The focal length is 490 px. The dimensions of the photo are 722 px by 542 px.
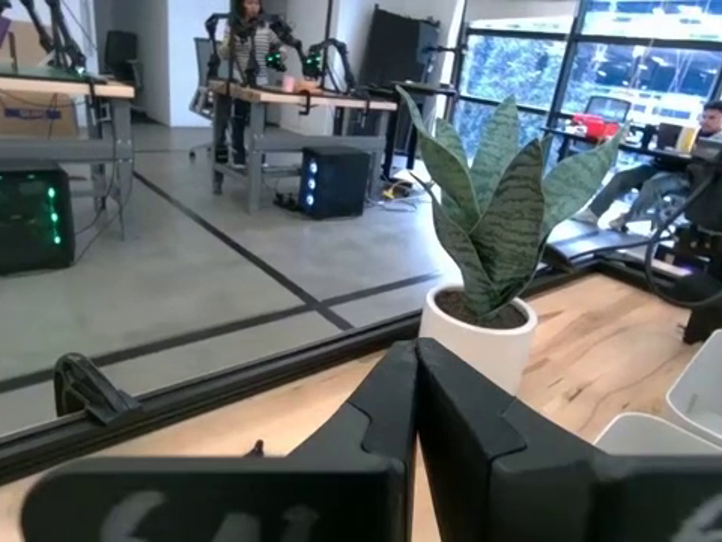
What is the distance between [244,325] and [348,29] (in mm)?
3296

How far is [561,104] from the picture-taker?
4.46 metres

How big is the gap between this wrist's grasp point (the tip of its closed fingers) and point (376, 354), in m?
0.36

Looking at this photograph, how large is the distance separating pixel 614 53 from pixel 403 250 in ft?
9.05

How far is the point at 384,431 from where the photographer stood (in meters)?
0.07

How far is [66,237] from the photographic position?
2285 mm

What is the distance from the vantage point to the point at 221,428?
34.3 centimetres

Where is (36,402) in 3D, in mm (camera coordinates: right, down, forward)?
(-1007, 410, 1511)

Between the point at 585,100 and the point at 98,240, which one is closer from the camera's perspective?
the point at 98,240

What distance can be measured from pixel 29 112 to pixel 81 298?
1268mm

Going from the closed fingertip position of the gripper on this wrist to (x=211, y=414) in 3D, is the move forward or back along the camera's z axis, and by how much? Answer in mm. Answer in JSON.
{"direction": "forward", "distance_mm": 245}

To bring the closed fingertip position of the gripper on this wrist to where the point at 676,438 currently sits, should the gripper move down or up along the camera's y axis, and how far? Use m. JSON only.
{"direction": "down", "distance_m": 0.076}

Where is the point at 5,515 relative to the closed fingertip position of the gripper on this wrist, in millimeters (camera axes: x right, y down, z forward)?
(-203, 112, 152)

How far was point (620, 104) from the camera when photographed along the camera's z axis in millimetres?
4124

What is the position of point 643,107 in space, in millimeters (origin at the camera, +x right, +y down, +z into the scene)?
(2359, -1364, 4026)

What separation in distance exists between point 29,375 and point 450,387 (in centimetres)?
192.6

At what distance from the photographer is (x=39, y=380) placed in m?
1.61

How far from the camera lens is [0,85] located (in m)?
1.98

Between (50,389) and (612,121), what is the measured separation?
435.8 centimetres

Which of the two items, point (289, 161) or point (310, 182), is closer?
point (310, 182)

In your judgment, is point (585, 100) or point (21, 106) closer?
point (21, 106)

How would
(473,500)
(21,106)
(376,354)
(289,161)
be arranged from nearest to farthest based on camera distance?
1. (473,500)
2. (376,354)
3. (21,106)
4. (289,161)

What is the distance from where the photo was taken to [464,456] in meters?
0.07

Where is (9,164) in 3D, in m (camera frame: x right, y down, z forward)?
(-1.495, -0.451, 2.081)

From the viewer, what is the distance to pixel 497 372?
0.39m

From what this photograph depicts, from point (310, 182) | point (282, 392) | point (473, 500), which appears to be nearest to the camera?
point (473, 500)

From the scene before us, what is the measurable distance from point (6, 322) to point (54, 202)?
60.7cm
